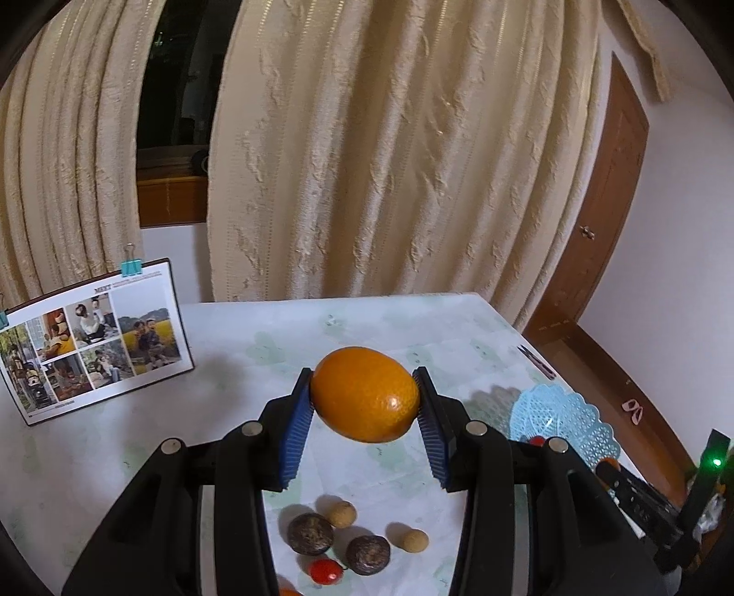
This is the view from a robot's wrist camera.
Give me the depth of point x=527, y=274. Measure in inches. 36.4
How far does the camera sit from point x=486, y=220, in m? 0.754
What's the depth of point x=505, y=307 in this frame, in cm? 98.7
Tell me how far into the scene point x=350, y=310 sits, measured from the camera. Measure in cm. 47.2
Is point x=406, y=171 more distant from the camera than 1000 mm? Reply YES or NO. NO.
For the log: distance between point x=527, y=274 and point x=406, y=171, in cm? 62.5
